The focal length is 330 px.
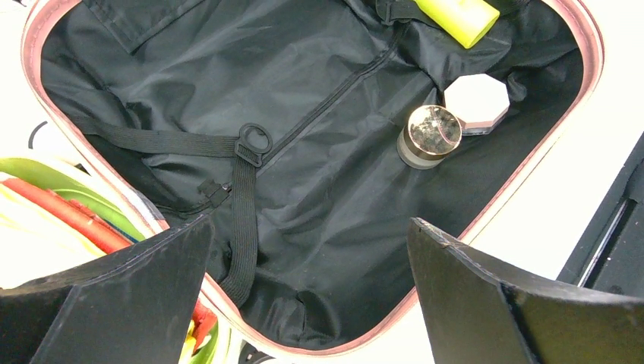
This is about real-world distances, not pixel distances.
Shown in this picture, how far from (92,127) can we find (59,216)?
0.262 ft

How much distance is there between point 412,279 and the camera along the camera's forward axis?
0.274 metres

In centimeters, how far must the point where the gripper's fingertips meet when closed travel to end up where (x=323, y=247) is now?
19.7

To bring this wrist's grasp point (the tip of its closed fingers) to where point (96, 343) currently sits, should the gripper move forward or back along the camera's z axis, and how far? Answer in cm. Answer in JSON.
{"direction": "back", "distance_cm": 7.6}

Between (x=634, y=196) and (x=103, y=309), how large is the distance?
52.1cm

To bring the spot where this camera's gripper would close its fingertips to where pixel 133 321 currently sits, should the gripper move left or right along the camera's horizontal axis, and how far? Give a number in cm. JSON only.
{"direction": "left", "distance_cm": 4.5}

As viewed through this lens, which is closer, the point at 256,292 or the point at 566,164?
the point at 256,292

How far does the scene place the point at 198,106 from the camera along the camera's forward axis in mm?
362

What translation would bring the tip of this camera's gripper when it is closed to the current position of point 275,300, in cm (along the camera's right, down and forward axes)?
(-3.1, 7.6, 11.6)

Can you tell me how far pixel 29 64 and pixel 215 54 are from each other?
170mm

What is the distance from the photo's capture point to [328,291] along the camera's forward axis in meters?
0.325

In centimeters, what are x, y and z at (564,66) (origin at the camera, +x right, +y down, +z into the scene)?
(24.4, -12.0, 32.4)

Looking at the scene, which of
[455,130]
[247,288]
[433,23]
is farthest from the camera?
[433,23]

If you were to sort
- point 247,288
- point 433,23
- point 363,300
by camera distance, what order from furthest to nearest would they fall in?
point 433,23 → point 363,300 → point 247,288

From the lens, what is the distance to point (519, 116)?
348mm

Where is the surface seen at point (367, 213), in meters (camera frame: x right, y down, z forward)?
(0.050, 0.029, 0.351)

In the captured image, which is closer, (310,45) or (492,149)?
(492,149)

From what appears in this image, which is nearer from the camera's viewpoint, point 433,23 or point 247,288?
point 247,288

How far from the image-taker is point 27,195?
0.889 feet

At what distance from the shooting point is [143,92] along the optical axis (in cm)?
36.6

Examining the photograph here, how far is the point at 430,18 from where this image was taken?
36.7cm

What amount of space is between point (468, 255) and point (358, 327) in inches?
6.95

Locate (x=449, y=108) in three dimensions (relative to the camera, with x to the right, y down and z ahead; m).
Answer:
(0.142, -0.085, 0.361)

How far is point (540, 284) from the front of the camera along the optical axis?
0.243ft

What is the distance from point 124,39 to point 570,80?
44.5 cm

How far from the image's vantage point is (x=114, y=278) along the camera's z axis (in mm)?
80

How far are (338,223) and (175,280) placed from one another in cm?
24.5
